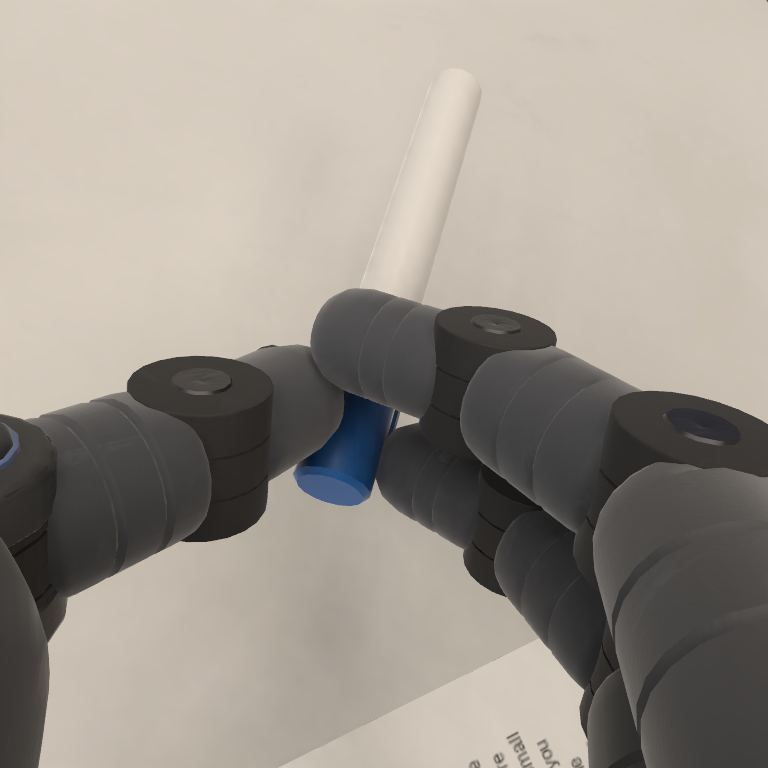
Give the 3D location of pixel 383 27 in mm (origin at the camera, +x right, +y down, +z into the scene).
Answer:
(0, -167, 340)

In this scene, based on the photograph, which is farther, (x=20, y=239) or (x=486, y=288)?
(x=486, y=288)

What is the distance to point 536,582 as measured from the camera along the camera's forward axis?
0.402 feet

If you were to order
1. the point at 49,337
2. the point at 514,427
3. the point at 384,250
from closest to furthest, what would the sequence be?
the point at 514,427
the point at 384,250
the point at 49,337

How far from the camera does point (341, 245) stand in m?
0.282

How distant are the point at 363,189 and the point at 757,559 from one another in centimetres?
25.2

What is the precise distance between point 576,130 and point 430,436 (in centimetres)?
26.1

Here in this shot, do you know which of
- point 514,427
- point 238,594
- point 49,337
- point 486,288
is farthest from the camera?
point 486,288

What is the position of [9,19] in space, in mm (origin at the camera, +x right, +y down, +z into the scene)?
(-150, -146, 292)

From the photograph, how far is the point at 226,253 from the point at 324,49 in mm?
120

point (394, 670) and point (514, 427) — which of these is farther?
point (394, 670)

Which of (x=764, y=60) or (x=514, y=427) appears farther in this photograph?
(x=764, y=60)

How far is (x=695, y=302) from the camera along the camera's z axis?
312mm

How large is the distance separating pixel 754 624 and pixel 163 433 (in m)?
0.081

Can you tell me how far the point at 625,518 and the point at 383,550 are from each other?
15.9cm

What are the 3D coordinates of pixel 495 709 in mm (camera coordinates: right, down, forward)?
(34, 99, 222)

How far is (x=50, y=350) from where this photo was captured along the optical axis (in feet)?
0.782

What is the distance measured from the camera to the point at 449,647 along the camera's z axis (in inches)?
8.94

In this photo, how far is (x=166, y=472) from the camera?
0.107m

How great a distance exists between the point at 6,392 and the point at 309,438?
0.460ft

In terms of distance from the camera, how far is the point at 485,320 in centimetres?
12.6

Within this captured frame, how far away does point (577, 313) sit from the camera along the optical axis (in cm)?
29.4

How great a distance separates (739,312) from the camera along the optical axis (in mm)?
315
